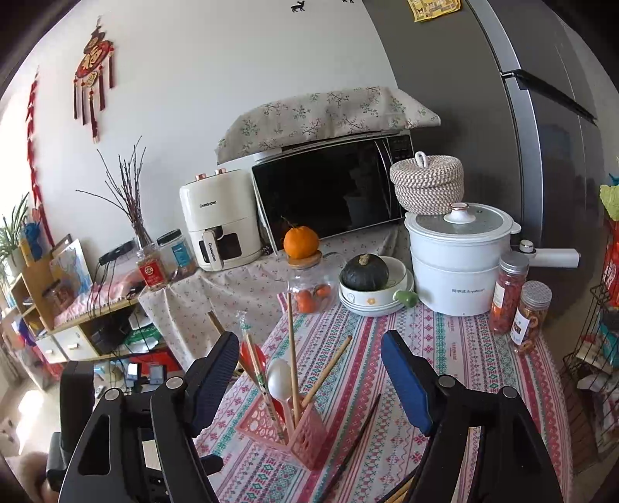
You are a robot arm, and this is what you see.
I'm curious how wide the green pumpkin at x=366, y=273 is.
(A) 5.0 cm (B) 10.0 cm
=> (B)
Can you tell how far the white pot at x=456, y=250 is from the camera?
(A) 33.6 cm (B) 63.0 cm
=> (A)
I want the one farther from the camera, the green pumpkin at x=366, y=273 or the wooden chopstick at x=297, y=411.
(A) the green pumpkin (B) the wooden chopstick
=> (A)
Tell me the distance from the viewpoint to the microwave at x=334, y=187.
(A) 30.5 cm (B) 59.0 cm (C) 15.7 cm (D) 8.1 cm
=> (B)
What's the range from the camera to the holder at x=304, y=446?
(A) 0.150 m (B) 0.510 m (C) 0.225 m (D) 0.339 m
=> (C)
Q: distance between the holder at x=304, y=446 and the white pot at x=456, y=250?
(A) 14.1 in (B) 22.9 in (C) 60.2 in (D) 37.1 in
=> (A)
